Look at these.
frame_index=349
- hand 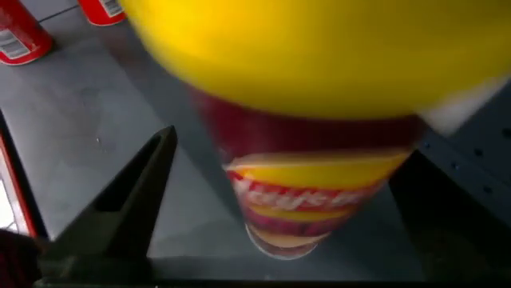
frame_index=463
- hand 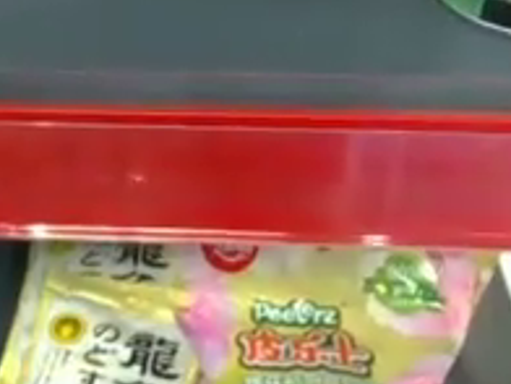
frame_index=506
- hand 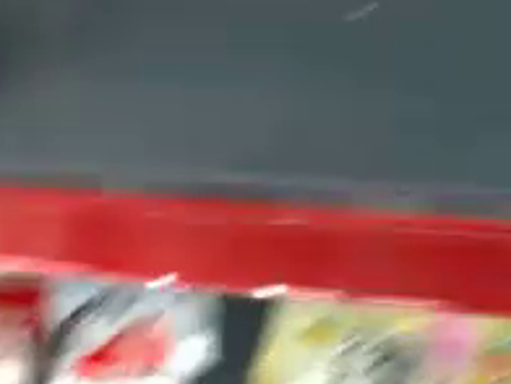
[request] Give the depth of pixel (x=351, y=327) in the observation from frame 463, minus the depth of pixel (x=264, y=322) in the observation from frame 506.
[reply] -0.277 m
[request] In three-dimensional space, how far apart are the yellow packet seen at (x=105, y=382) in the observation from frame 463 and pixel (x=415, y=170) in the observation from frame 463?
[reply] Around 0.414 m
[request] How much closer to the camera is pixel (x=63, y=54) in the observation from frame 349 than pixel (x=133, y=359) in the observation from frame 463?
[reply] 0.272 m
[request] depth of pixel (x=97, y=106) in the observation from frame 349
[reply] Around 0.292 m
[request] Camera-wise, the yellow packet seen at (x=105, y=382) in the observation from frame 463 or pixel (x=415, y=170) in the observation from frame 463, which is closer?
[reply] Pixel (x=415, y=170) in the observation from frame 463
